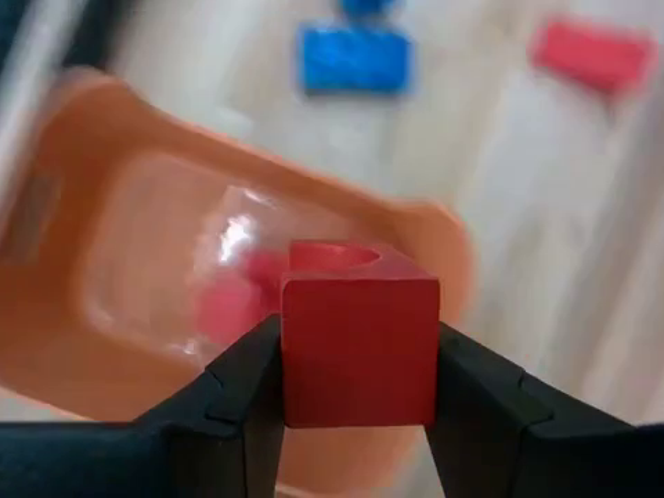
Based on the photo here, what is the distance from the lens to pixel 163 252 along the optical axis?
258 millimetres

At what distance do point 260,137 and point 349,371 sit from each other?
0.685ft

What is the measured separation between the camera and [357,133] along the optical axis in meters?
0.27

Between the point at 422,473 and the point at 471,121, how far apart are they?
8.73 inches

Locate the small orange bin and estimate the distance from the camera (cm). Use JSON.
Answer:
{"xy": [42, 305], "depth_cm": 21.9}

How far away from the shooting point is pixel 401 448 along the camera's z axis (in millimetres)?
202

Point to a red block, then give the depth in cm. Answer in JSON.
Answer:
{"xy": [358, 349], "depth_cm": 8.3}

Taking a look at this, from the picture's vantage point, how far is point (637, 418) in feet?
0.97

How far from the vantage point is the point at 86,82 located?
0.18m

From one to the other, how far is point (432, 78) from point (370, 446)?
213mm

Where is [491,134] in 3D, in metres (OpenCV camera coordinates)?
(0.098, -0.070, 0.282)

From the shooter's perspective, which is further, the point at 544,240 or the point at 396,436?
the point at 544,240

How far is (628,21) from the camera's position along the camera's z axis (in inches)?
11.39

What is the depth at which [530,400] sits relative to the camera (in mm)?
64

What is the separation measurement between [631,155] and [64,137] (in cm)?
32.5

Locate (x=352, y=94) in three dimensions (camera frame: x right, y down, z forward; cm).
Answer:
(1.2, -9.3, 27.2)

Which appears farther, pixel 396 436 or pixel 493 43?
pixel 493 43

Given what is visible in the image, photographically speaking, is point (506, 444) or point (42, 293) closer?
point (506, 444)

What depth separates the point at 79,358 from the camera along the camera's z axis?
214mm
